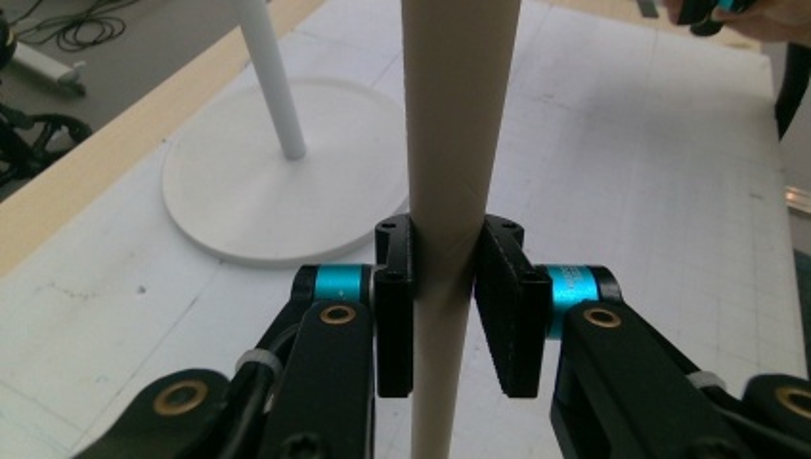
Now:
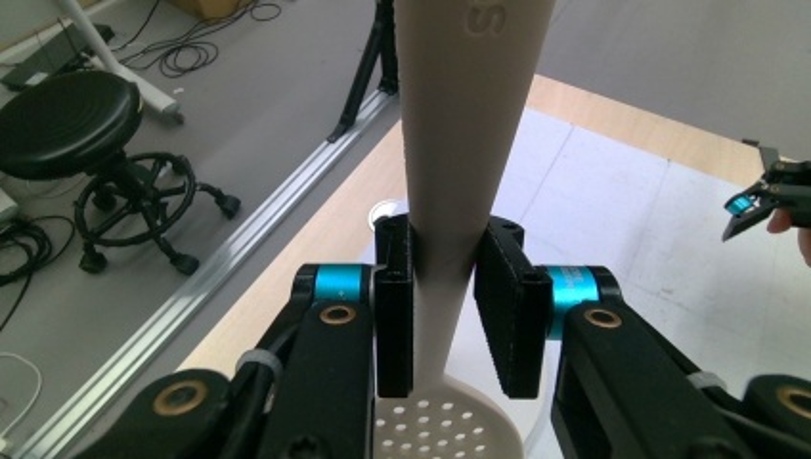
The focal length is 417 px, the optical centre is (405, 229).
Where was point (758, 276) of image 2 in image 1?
[636, 83]
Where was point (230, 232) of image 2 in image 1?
hidden
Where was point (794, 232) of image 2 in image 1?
[668, 51]
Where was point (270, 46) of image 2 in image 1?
[184, 20]
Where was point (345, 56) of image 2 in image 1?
hidden
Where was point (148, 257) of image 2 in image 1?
hidden
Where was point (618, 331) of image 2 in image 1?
on the gripper
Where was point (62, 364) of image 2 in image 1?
out of view
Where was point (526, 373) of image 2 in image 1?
on the gripper
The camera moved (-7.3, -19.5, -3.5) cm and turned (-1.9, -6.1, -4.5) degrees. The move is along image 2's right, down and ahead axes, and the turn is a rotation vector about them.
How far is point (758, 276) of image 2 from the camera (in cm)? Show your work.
In image 1: (636, 83)
Lens distortion: small
With the camera's turn undone = (636, 83) rotated by (1.9, 6.1, 4.5) degrees = (714, 78)
Disparity in y = 78 - 276 = -198 px
Pixels from centre = 78 - 229 = -151 px
Depth = (focal length * move down - pixels from centre * move ahead) / disparity = (417 * (-19.5) - (-151) * (-3.5)) / (-198) = (-8131.5 - 528.5) / (-198) = -8660 / (-198) = 43.7 cm
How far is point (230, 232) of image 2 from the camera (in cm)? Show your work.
In image 1: hidden, so can't triangulate
Depth: about 127.2 cm
